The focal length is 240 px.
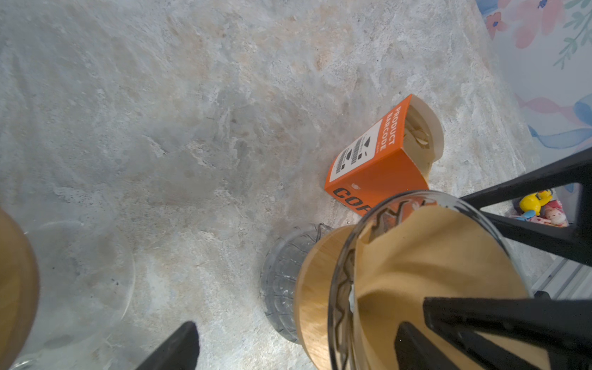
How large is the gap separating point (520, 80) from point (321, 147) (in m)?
0.490

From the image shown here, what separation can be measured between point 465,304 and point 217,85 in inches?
10.82

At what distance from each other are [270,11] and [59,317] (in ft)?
1.177

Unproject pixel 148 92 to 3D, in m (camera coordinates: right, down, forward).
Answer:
(-0.146, -0.085, 0.242)

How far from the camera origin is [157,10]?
0.855ft

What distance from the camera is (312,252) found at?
0.514 feet

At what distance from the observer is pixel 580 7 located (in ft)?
1.285

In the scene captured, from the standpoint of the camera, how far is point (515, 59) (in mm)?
481

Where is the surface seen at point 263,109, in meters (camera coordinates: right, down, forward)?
(-0.038, -0.081, 0.278)

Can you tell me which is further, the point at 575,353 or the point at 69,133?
the point at 69,133

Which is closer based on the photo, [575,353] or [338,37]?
[575,353]

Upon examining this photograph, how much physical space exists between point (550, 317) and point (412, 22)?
43.7 cm

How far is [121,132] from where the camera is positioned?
0.228 meters

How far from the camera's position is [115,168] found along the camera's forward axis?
0.221 m

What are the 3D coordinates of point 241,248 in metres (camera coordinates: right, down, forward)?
(-0.056, 0.062, 0.242)

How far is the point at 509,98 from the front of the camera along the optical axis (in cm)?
44.0

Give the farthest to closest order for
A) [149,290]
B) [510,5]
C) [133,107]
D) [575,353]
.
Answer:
[510,5]
[133,107]
[149,290]
[575,353]

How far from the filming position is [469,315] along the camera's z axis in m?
0.090

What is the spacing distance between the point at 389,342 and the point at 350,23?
37.2 cm

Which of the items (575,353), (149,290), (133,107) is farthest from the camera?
(133,107)

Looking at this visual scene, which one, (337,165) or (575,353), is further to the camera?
(337,165)

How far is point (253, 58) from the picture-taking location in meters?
0.287

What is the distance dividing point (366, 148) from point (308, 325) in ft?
0.493
